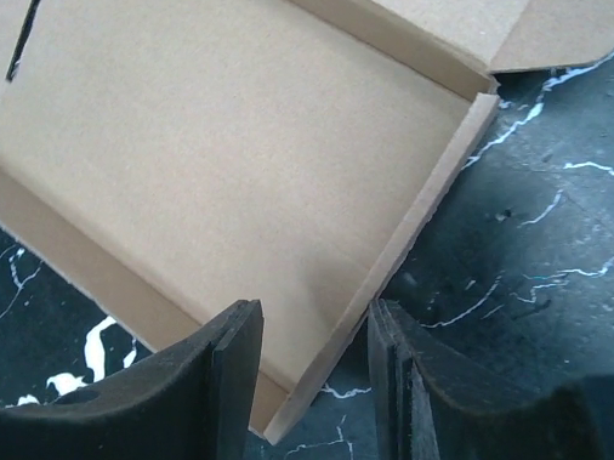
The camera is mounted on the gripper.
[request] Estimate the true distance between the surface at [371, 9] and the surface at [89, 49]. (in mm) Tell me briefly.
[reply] From the surface at [371, 9] to the surface at [89, 49] it is 127 mm.
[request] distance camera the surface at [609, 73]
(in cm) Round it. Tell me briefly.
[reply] The range from the camera to the surface at [609, 73] is 14 cm.
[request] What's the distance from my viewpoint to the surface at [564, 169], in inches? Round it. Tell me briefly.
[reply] The camera sees the surface at [564, 169] at a depth of 6 in.
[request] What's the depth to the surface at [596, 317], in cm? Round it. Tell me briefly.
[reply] In camera coordinates, the surface at [596, 317] has a depth of 15 cm.
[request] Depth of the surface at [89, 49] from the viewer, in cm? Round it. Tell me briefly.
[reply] Seen from the camera, the surface at [89, 49] lies at a depth of 21 cm.
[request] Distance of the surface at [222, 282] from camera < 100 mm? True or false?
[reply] false
